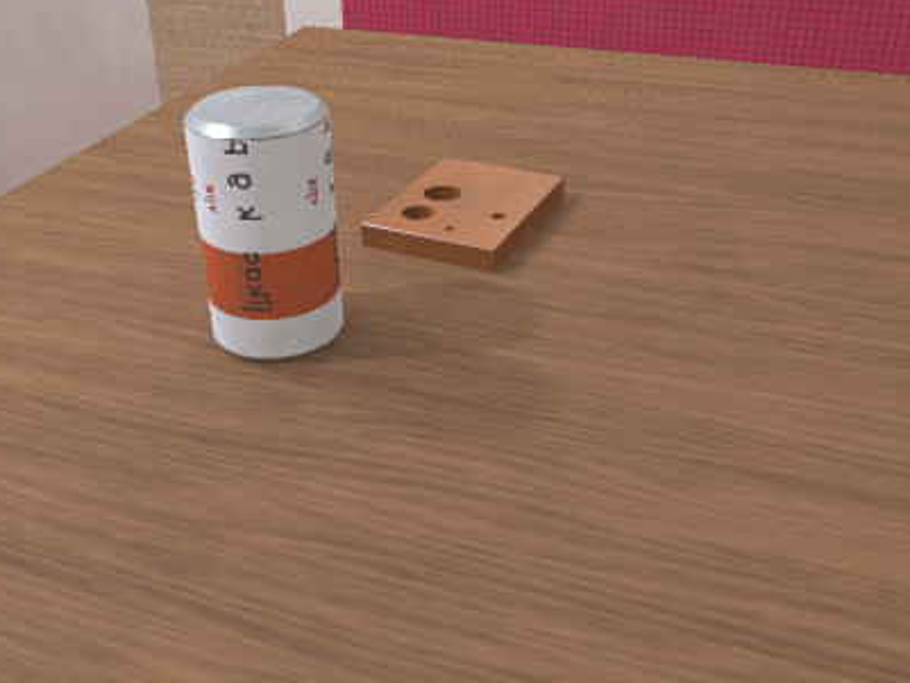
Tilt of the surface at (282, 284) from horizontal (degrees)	90
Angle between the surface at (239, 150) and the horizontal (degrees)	89
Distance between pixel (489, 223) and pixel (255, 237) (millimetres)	179
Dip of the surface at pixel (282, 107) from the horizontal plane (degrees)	0
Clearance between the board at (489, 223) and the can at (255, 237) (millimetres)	70
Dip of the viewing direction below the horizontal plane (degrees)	32
